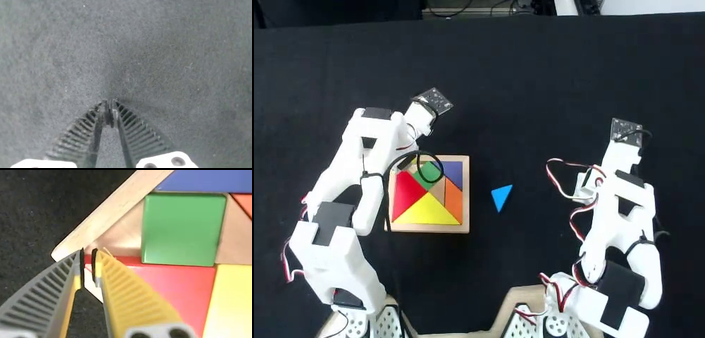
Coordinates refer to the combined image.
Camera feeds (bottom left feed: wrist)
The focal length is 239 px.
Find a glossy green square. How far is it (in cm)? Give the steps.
Position in the image: (183, 227)
Opposite edges: (141, 226), (220, 230)
Size in the image = √((220 - 141)² + (230 - 226)²) = 79 px
True size ≈ 3.8 cm
Depth = focal length · true size / size in the image = 239 · 3.8 / 79 = 11.5 cm
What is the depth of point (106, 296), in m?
0.10
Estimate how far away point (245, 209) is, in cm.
11.5
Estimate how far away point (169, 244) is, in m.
0.12
